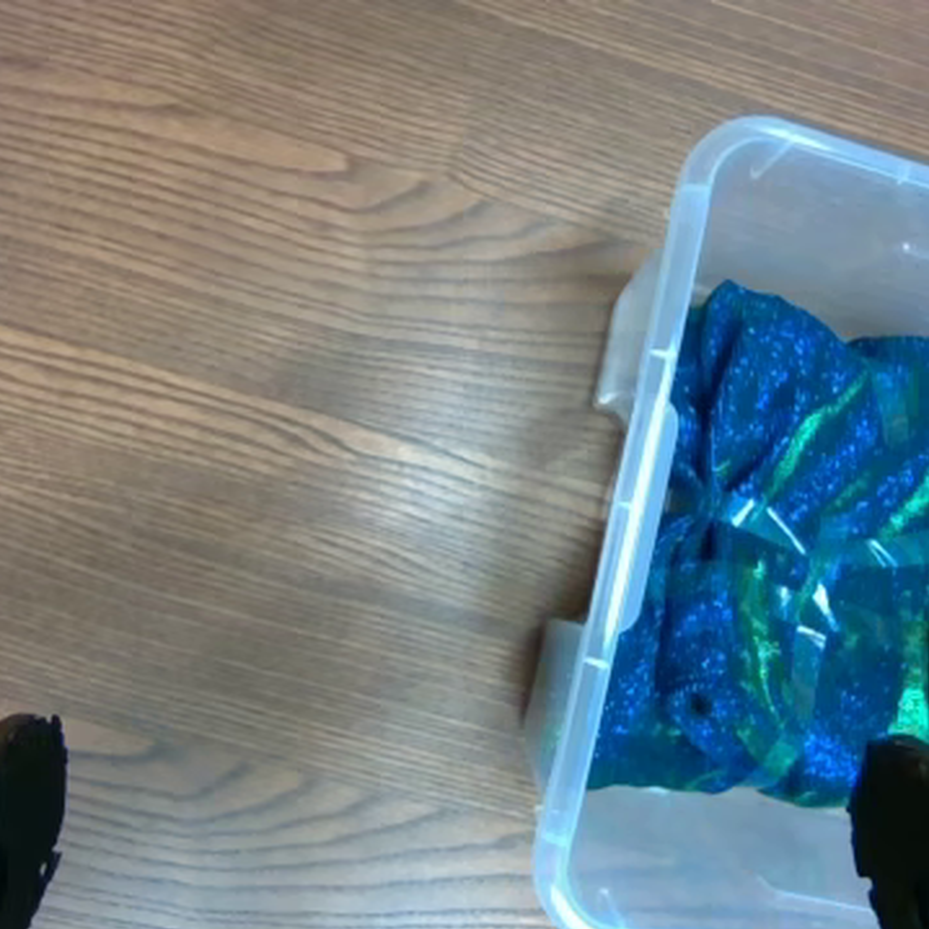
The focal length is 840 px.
The distance from the fingertips to the glittery blue cloth at (769, 661) is 26.4 centimetres.
